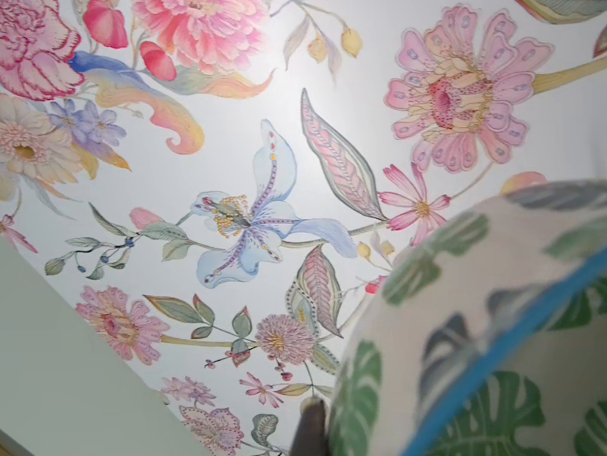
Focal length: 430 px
dist the spot at (503,447) to the spot at (343,283) in cm?
=> around 43.5 cm
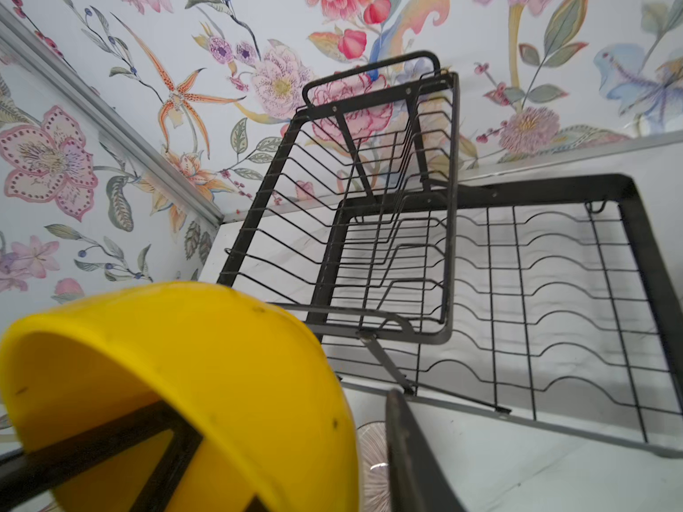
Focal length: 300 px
dist the spot at (173,159) to the spot at (567,185) in cm?
=> around 74.1 cm
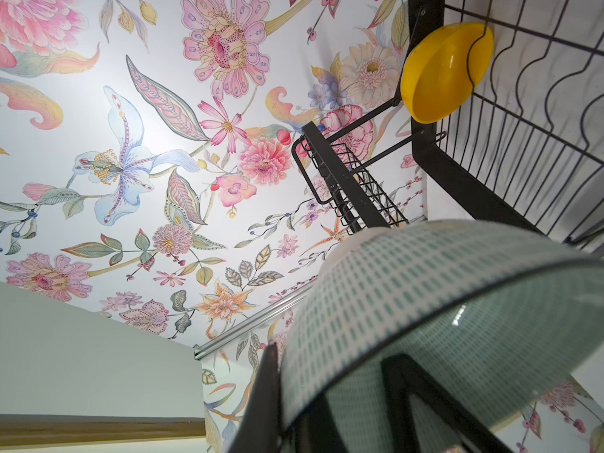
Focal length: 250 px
dist the spot at (401,431) to the spot at (95,19) in cm?
=> around 50.1 cm
